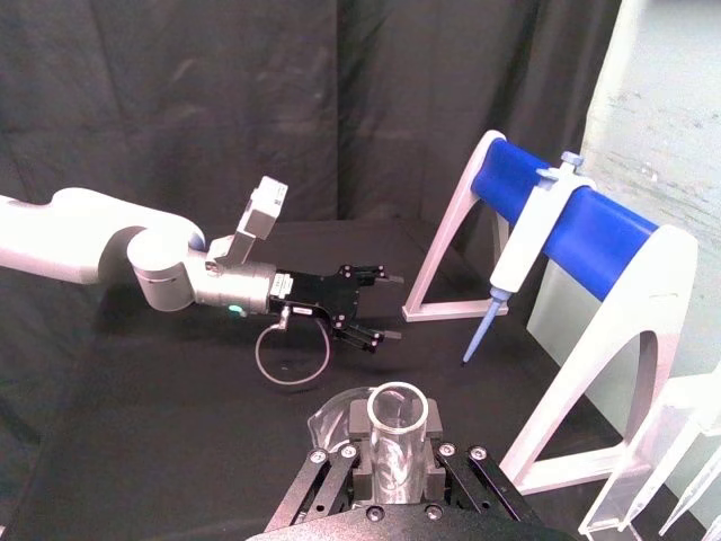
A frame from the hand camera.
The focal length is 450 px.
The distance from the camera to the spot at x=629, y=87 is 78.1 centimetres.
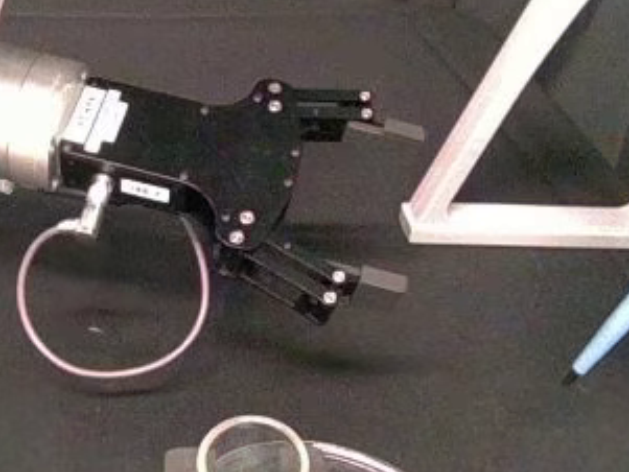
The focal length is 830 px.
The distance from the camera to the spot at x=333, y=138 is 37.9 centimetres.
